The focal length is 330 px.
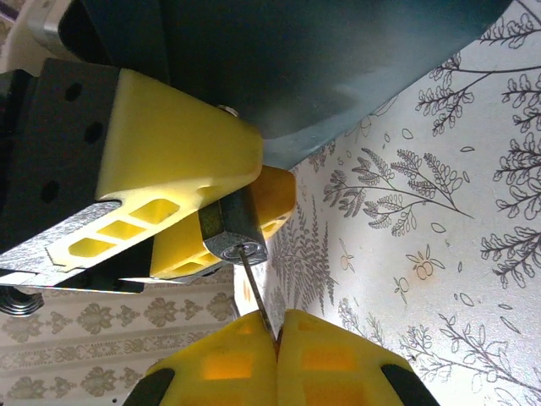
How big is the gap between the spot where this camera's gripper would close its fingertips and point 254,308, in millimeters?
389

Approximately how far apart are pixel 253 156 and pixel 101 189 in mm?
37

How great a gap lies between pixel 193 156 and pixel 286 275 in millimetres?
229

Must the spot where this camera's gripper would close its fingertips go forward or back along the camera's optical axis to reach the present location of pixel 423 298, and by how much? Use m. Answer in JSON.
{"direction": "forward", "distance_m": 0.024}

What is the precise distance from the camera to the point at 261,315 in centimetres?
8.6

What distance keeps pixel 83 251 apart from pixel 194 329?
72.4 cm

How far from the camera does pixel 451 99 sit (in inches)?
4.00

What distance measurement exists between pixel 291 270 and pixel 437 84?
200 millimetres

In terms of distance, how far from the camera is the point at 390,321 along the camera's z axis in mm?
139

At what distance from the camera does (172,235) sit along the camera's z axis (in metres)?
0.12

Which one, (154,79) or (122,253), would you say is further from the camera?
(122,253)

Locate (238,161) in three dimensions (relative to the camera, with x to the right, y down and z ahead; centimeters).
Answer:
(-0.9, -1.1, 8.5)

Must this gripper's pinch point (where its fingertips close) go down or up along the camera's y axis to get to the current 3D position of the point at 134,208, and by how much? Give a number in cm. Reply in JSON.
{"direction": "up", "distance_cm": 3.4}

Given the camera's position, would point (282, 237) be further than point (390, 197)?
Yes

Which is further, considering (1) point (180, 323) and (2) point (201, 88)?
(1) point (180, 323)

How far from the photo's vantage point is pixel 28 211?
0.259 feet

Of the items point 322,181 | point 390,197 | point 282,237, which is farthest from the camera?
point 282,237

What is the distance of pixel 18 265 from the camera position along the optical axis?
0.09m

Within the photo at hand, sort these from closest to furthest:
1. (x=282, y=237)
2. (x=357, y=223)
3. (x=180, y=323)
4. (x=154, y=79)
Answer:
1. (x=154, y=79)
2. (x=357, y=223)
3. (x=282, y=237)
4. (x=180, y=323)

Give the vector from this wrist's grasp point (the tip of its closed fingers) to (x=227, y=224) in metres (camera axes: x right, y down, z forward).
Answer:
(-0.013, -0.030, -0.004)

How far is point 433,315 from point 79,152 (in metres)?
0.12

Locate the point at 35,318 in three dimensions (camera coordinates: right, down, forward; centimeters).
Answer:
(-48.3, 23.6, 66.4)

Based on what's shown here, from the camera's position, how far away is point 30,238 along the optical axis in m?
0.08

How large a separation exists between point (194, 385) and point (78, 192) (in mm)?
49

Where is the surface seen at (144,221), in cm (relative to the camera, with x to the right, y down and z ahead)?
(-3.4, 0.5, 8.6)

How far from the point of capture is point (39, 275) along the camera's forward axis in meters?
0.09

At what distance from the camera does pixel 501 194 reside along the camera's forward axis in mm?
86
